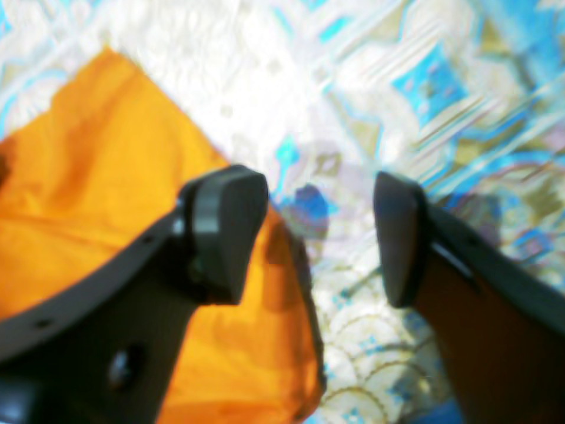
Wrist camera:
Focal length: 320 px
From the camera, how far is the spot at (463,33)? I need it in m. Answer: 0.15 metres
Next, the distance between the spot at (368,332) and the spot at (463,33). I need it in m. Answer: 0.15 metres
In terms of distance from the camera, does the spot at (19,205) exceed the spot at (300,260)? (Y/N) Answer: Y
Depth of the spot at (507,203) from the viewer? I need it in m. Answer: 0.15 metres
